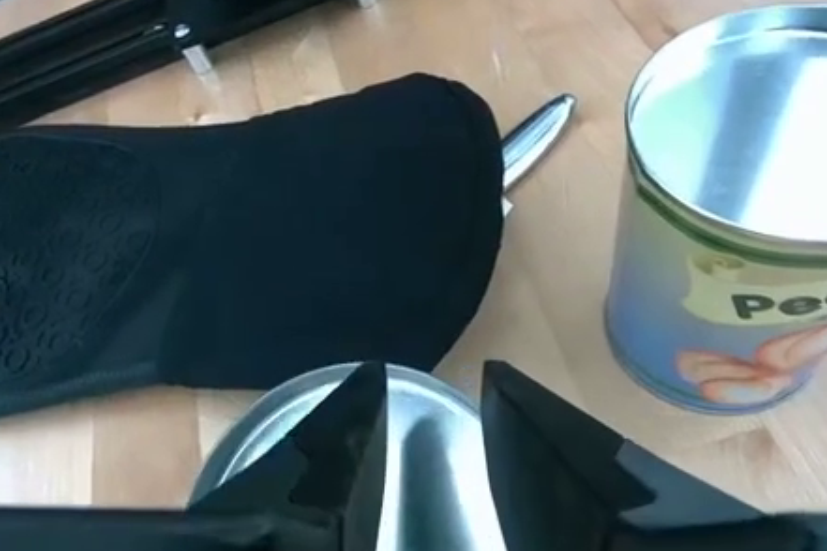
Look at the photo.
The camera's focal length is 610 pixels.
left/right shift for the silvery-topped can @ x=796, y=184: right by 3.0 inches
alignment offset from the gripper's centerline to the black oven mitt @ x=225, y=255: left by 2.8 inches and down by 0.8 inches
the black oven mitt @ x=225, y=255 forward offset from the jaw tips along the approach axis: 5.6 inches
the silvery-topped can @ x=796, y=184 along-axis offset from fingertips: 1.0 inches
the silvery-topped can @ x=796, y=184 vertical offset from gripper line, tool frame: up by 1.2 inches
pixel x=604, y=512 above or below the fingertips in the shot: below
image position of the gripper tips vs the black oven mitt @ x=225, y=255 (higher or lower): lower
